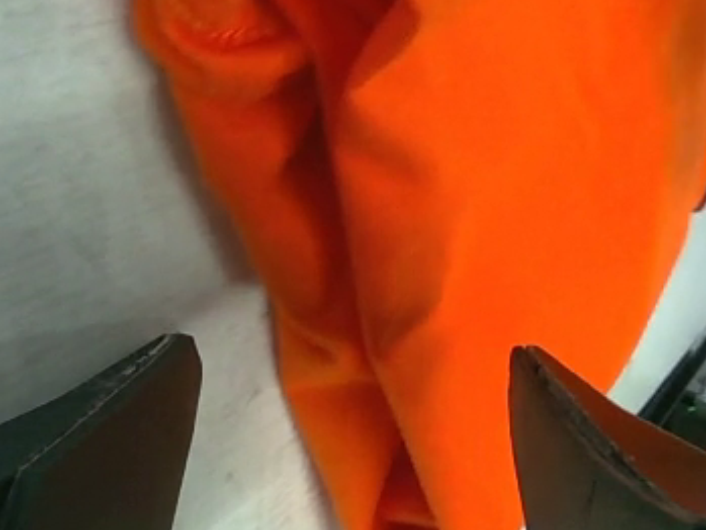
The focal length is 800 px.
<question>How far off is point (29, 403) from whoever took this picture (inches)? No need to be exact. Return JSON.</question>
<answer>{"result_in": 5}</answer>
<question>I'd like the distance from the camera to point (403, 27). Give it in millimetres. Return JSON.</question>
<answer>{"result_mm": 122}</answer>
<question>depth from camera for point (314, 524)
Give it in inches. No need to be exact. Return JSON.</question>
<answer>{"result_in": 9}</answer>
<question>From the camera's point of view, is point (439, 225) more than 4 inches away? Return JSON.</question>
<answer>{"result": true}</answer>
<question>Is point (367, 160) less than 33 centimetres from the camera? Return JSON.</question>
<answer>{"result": true}</answer>
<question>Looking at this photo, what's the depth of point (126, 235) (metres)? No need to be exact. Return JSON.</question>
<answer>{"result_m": 0.14}</answer>
